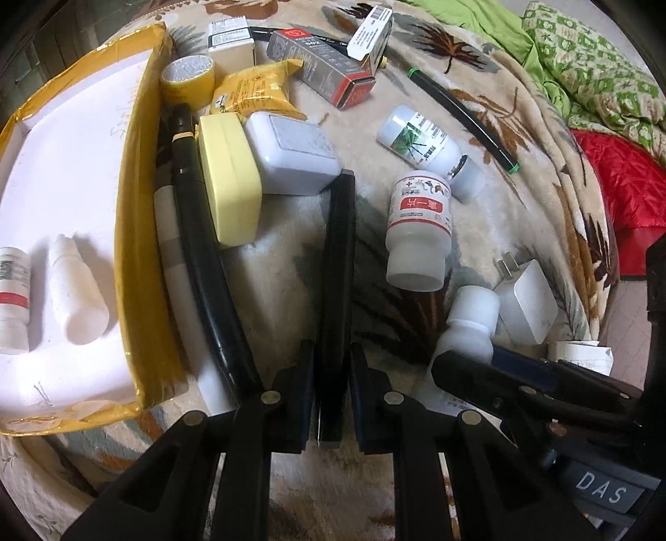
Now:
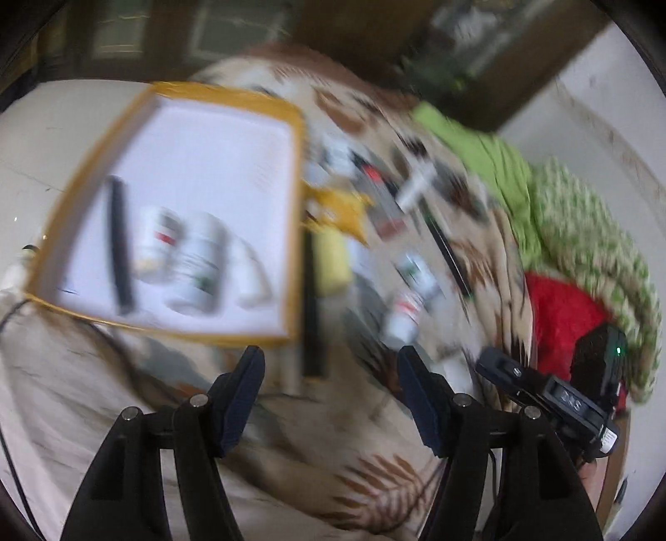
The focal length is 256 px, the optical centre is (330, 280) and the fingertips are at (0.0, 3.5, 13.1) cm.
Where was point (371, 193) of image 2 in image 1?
[299, 54]
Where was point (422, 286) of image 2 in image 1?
[437, 159]
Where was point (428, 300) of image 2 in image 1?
[455, 181]
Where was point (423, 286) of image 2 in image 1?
[438, 158]
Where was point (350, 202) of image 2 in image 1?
[256, 71]
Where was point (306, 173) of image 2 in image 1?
[172, 73]
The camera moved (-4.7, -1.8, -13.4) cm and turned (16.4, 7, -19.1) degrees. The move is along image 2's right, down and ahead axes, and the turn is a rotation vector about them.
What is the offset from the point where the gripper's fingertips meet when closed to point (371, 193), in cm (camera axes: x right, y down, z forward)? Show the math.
In image 1: (299, 54)
Lens distortion: too large to triangulate
Estimated depth ~ 30.8 cm
Right of the camera ~ 5.2 cm
Down from the camera ~ -11.1 cm
From the fingertips = (right, down, depth) - fingertips = (5.2, -11.1, 30.8) - (0.0, 3.5, 13.1) = (5.2, -14.6, 17.7) cm
Would the fingertips close on that exact spot? no
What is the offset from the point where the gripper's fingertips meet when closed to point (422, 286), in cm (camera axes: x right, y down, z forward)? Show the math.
In image 1: (437, 159)
Lens distortion: too large to triangulate
Estimated depth ~ 28.9 cm
Right of the camera ~ 10.9 cm
Down from the camera ~ 0.6 cm
From the fingertips = (right, down, depth) - fingertips = (10.9, 0.6, 28.9) - (0.0, 3.5, 13.1) = (10.9, -2.9, 15.8) cm
Would the fingertips close on that exact spot? no
